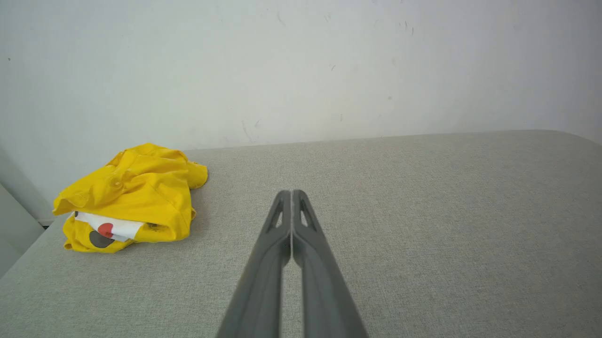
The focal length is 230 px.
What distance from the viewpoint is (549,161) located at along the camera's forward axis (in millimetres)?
381

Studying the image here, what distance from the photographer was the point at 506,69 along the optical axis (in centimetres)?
57.0

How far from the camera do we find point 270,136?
645 millimetres

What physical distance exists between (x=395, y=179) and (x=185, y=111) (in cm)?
52.5

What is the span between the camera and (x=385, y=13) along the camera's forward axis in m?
0.492

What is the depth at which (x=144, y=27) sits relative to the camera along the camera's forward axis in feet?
1.582

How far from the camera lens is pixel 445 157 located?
39.9 cm

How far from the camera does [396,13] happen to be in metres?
0.493

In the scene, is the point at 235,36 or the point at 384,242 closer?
the point at 384,242

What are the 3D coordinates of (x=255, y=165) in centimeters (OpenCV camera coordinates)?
(-7.9, 0.6, 41.0)

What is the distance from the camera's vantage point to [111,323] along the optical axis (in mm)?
205

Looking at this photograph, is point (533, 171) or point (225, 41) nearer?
point (533, 171)

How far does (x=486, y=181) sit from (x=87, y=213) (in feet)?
1.718

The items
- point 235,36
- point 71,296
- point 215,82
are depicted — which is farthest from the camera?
point 215,82

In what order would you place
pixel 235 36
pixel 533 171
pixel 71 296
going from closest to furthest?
pixel 71 296 < pixel 533 171 < pixel 235 36

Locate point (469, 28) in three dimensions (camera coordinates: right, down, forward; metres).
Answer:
(0.389, -0.311, 0.514)

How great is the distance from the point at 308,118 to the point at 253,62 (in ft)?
0.633

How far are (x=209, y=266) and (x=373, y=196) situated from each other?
0.217 meters

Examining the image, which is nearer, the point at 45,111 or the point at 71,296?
the point at 71,296

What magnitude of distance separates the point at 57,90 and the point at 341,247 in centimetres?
75.6

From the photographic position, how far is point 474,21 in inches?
19.89

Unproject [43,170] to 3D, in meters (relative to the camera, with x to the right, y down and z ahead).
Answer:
(-0.782, 0.023, 0.668)

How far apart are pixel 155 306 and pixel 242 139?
1.562 feet
